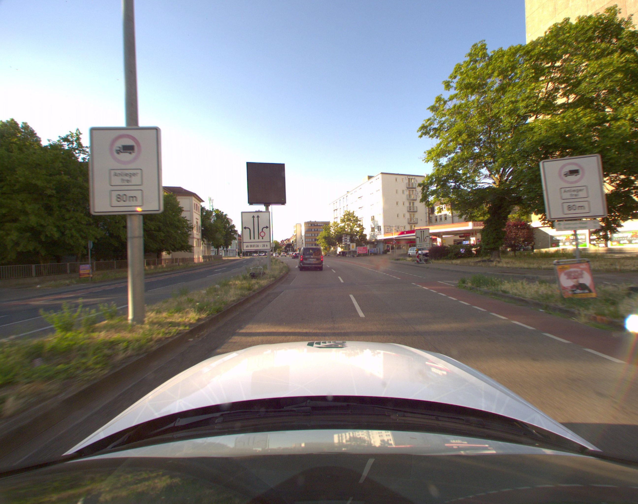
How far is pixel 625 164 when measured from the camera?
11024 mm

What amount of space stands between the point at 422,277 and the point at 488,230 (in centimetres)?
951

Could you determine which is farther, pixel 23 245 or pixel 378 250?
pixel 378 250

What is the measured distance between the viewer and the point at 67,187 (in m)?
20.5

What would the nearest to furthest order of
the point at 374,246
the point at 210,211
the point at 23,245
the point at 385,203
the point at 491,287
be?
the point at 491,287
the point at 23,245
the point at 210,211
the point at 385,203
the point at 374,246

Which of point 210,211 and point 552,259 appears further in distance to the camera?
point 210,211

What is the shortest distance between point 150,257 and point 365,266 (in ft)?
119

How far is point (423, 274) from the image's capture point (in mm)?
14592

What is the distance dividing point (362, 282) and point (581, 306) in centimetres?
713

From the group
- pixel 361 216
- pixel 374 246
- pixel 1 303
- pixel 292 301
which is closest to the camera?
pixel 292 301

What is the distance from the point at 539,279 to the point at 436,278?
4.39m

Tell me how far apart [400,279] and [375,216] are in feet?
153

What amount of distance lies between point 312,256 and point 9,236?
19.1 m

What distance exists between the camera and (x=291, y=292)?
8730 millimetres

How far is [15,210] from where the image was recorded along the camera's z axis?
628 inches

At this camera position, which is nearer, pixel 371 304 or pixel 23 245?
pixel 371 304

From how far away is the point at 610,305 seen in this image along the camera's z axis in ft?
17.6

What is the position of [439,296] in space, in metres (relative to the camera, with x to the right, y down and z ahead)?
(3.77, 1.48, 7.76)

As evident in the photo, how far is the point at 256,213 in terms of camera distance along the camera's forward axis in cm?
1236

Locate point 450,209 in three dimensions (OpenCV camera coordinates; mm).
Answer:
(11689, -3695, 21967)

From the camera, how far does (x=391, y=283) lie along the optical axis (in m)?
10.7

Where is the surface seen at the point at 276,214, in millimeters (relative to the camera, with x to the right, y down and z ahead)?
(-2459, -1853, 12493)

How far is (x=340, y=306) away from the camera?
21.8 feet
